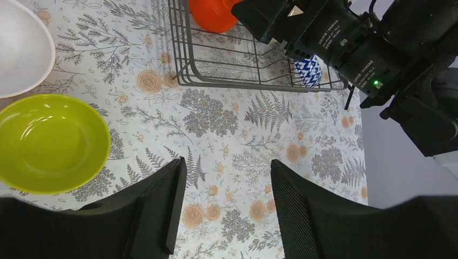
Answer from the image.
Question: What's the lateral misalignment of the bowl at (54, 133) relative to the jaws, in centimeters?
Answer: 22.1 left

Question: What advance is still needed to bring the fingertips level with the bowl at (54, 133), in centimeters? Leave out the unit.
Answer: 10.4

